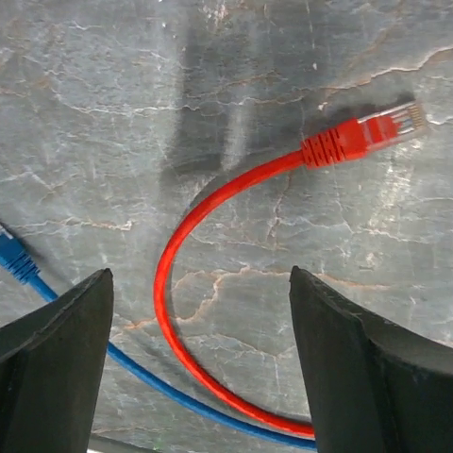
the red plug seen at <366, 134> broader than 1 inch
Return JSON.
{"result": false}
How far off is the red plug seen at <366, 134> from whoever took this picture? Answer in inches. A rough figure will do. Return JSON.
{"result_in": 6}
